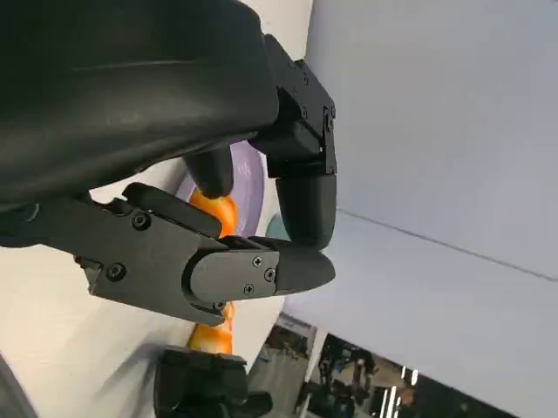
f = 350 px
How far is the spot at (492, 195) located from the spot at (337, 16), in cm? My estimate is 36.6 cm.
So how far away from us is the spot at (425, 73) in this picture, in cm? Its depth is about 49.6 cm.
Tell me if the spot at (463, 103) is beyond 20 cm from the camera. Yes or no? yes
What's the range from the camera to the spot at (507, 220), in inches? Somewhere near 21.4 in.
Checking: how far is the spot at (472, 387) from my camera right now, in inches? It's 28.9 in away.
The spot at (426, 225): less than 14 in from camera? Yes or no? no
